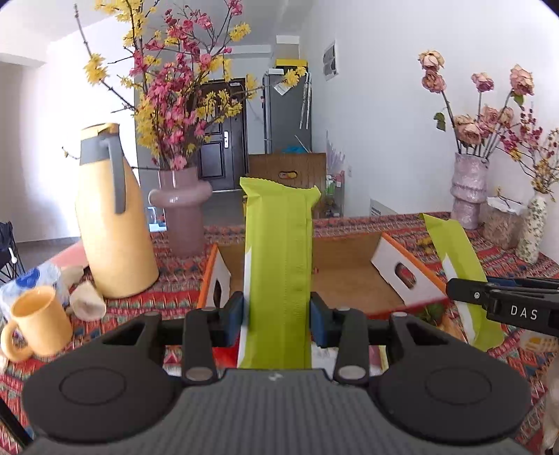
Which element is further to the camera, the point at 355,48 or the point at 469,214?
the point at 355,48

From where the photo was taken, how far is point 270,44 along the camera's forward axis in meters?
3.478

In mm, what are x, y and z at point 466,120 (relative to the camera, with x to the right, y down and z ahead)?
(497, -297, 504)

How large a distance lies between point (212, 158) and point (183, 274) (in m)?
4.496

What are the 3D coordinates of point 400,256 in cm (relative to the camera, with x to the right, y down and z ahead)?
(21.6, 3.9, 41.9)

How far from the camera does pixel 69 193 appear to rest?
7.699 feet

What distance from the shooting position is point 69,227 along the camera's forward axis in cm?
248.6

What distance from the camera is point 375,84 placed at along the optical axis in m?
1.398

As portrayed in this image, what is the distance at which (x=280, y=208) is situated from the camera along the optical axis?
147 millimetres

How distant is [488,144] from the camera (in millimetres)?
564

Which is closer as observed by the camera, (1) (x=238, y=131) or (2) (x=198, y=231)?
(2) (x=198, y=231)

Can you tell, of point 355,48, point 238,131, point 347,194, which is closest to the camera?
point 355,48

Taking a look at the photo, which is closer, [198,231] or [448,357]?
[448,357]

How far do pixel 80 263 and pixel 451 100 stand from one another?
1.403m

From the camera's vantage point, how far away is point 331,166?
246.3cm

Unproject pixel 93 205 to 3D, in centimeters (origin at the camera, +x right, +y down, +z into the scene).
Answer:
(-30.5, -4.6, 35.5)

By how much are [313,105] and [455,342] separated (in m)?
3.177

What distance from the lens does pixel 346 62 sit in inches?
68.73

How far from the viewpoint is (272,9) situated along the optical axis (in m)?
2.277

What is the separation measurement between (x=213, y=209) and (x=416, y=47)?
3.255 meters

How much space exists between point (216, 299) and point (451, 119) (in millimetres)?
792

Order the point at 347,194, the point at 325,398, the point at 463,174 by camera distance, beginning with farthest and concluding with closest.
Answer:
the point at 347,194
the point at 463,174
the point at 325,398

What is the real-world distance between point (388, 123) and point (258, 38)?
3217 millimetres
